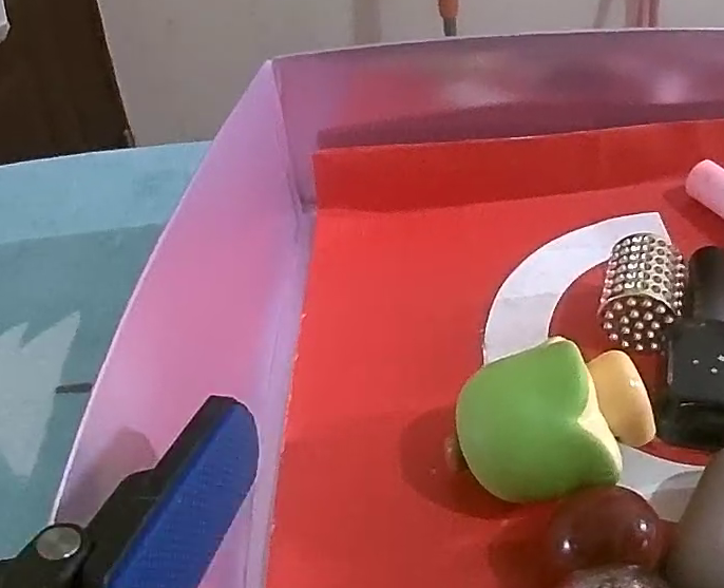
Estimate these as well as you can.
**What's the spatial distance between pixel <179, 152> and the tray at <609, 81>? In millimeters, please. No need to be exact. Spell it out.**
Two hundred twenty-three millimetres.

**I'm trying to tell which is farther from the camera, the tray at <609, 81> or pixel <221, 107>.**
Pixel <221, 107>.

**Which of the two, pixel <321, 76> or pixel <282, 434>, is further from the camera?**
Pixel <321, 76>.

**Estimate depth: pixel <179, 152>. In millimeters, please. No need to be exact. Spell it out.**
Three hundred thirty-eight millimetres.

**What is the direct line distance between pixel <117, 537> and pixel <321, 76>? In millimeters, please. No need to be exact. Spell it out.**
One hundred ninety-eight millimetres.

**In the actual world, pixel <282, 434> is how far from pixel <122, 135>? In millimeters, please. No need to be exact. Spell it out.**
One thousand two hundred eighty-seven millimetres.

